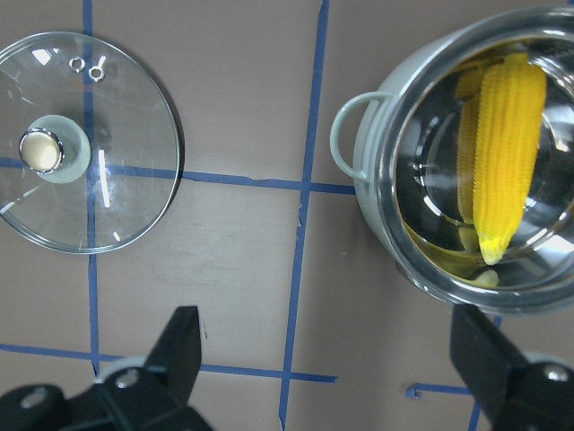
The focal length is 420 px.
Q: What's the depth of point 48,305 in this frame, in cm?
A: 50.2 centimeters.
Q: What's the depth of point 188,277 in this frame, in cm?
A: 48.7 centimeters.
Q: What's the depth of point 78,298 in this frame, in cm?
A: 49.8 centimeters.
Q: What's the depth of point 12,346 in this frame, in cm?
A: 51.6 centimeters.
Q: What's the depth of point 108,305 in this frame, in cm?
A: 49.9 centimeters.
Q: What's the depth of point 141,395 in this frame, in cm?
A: 9.3 centimeters.
